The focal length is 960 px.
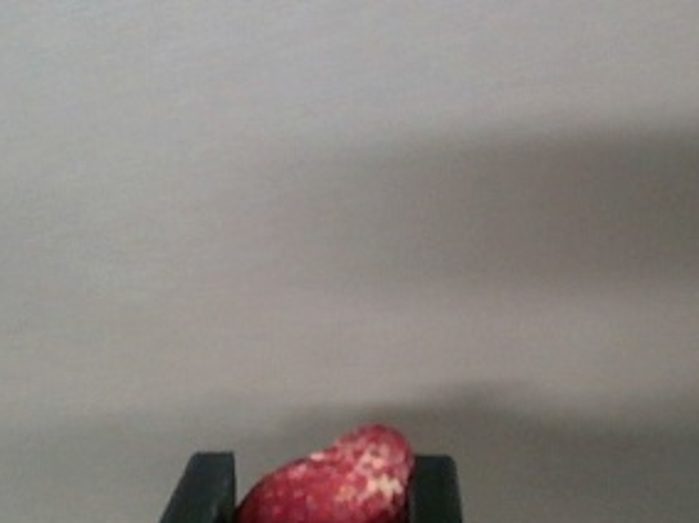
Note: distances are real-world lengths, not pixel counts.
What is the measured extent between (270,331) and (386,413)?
29mm

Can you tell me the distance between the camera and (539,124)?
0.18 metres

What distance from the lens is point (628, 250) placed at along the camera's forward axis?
180 millimetres

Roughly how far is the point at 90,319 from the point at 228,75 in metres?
0.06

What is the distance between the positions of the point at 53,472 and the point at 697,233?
14.4 centimetres

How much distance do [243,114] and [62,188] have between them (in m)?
0.04

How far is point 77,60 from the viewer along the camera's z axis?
19.2 centimetres

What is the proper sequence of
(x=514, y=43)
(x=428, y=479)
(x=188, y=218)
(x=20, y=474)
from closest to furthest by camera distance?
1. (x=428, y=479)
2. (x=514, y=43)
3. (x=188, y=218)
4. (x=20, y=474)

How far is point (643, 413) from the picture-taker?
0.613ft

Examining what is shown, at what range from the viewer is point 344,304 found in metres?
0.19

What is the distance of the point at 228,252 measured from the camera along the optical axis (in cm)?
19.6

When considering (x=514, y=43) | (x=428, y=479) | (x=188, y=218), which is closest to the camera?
(x=428, y=479)

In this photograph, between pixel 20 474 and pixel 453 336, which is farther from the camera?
pixel 20 474

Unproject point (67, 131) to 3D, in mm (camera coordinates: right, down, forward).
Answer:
(-57, -27, 196)

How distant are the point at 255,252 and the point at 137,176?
0.095 feet

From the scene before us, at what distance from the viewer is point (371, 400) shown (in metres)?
0.20

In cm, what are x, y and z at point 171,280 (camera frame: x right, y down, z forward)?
(-3.6, 0.3, 20.0)

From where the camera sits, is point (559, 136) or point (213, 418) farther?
point (213, 418)

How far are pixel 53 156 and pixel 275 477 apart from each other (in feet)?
0.29

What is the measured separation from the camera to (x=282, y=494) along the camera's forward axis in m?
0.15

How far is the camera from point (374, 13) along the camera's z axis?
17.9cm

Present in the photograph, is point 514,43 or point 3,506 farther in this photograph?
point 3,506

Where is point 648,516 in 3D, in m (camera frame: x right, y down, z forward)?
(0.059, 0.050, 0.191)
